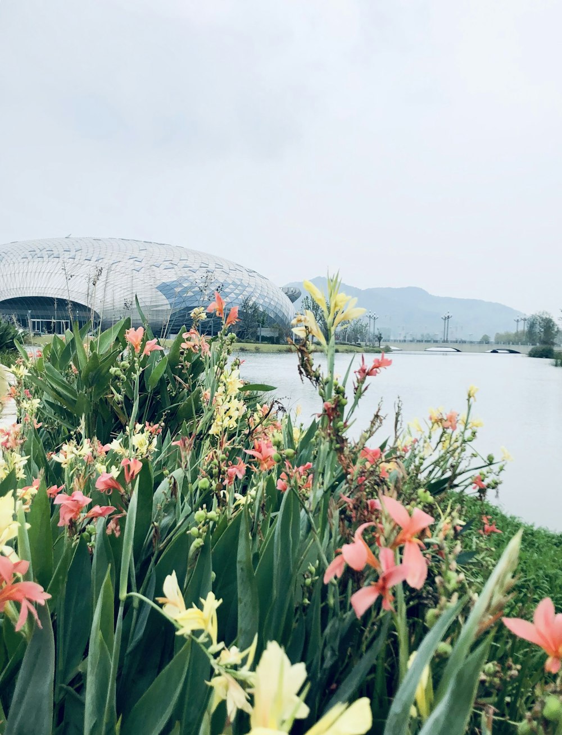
Operator: please estimate depth for the pink petal near (x=415, y=565)
In m, please. Digits only.
Robot: 0.669
Operator: I need the actual distance from the pink flower near (x=409, y=539) to the pink petal near (x=415, y=565), not the on-screen one. In m, please. Digits only.
Robot: 0.033
Operator: Report the depth value at the yellow flower near (x=200, y=619). In m, please. Digits only.
Robot: 0.677
Operator: Depth of the pink flower near (x=409, y=539) from the viewer in m? Digits only.
Robot: 0.695
Operator: At what distance from the camera does the green leaf near (x=75, y=613) appear in m? Digits only.
Robot: 1.080
Operator: is the camera less than 0.6 m away from the spot at pixel (x=280, y=611)
Reply YES or NO.
Robot: NO
Operator: What distance separates the spot at pixel (x=408, y=516) from the camera in m? Digits only.
Robot: 0.702
Operator: Need the closer of the spot at pixel (x=142, y=549) and the spot at pixel (x=245, y=579) to the camera.
Robot: spot at pixel (x=245, y=579)
